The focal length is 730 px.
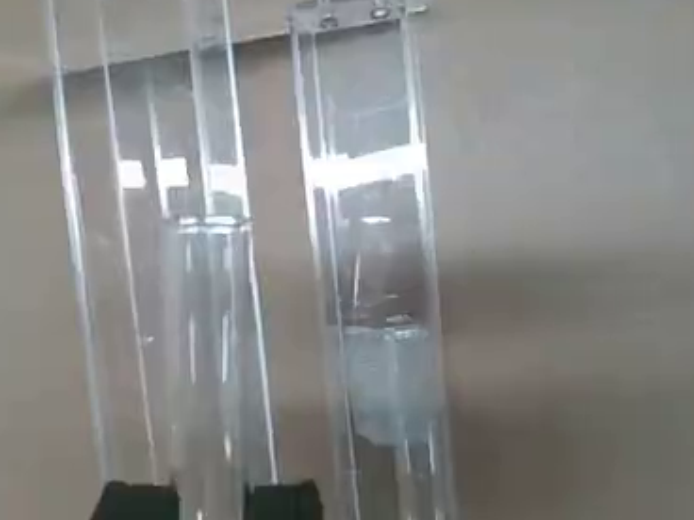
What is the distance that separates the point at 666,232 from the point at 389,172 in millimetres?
104

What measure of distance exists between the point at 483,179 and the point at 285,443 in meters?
0.135

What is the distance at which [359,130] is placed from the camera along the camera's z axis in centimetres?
29.7

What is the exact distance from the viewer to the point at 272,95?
301mm

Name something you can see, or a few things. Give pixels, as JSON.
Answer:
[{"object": "clear rack", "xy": [123, 208]}]

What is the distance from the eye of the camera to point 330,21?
296 mm

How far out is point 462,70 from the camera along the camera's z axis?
0.955 feet

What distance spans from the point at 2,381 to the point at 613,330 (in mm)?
266

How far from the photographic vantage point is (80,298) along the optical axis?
317 mm

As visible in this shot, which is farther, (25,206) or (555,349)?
(25,206)

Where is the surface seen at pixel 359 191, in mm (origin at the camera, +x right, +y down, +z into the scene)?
(4, -27, 298)

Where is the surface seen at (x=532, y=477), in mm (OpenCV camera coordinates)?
(72, 86, 294)

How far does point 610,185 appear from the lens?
28.6 centimetres

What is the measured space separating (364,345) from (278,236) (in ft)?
0.189

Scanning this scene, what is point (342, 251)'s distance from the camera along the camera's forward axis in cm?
30.0

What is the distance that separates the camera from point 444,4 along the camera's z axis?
0.955 ft

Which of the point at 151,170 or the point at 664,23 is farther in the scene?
the point at 151,170

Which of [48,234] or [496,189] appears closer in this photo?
[496,189]
